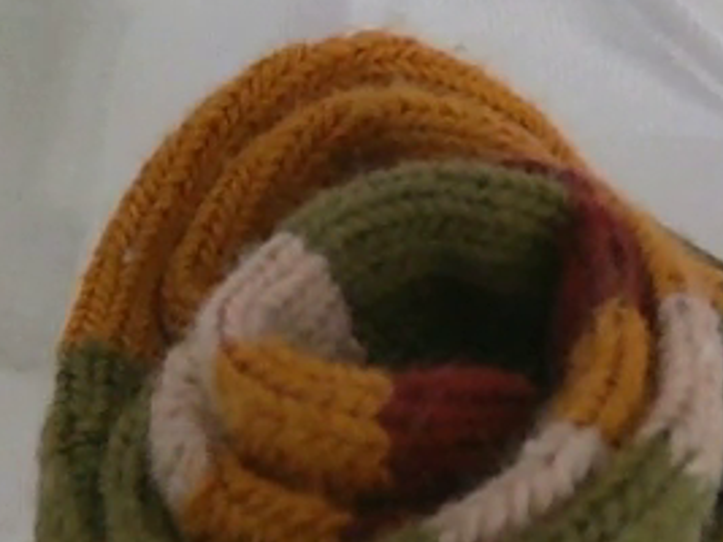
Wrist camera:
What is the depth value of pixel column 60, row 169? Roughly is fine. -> 18 cm
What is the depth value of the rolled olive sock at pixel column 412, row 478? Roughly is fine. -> 6 cm
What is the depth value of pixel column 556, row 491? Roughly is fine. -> 5 cm
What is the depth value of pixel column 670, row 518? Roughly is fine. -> 5 cm
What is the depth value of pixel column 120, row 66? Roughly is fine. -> 18 cm
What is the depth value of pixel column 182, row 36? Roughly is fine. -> 18 cm
